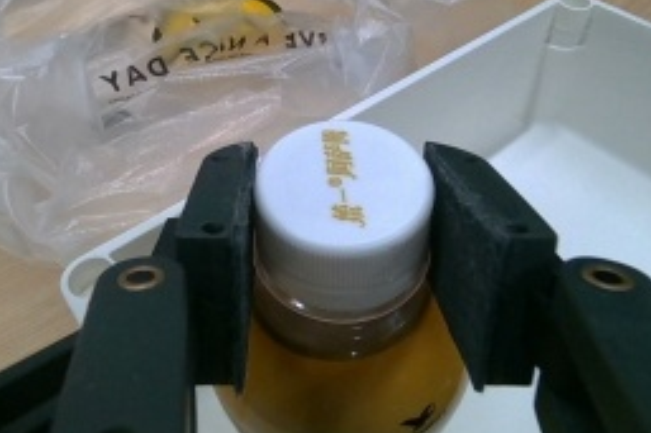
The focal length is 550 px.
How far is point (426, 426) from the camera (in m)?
0.09
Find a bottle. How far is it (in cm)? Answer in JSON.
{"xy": [358, 376], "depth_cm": 8.3}
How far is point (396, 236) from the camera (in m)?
0.08
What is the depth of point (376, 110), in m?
0.24
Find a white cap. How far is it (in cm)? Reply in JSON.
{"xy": [330, 274], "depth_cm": 7.7}
